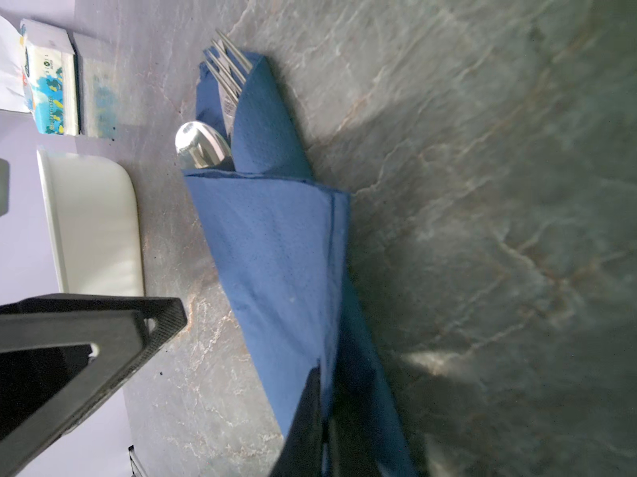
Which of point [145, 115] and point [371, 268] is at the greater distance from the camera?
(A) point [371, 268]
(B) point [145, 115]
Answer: B
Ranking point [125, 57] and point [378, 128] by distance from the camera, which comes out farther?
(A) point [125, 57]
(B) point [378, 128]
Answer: A
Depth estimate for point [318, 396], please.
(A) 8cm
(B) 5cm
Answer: A
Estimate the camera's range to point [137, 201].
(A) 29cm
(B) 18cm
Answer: A
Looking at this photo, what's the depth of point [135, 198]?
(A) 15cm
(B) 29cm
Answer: B
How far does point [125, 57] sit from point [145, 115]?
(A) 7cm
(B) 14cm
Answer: A
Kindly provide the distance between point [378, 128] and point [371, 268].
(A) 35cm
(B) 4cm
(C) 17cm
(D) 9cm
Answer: B
